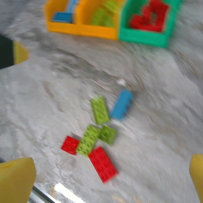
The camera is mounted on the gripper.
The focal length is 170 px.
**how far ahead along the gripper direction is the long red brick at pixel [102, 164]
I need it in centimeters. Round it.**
17cm.

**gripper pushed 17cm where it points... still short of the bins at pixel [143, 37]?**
Yes.

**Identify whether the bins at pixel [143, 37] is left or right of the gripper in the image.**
Right.

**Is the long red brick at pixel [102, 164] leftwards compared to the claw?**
Yes.

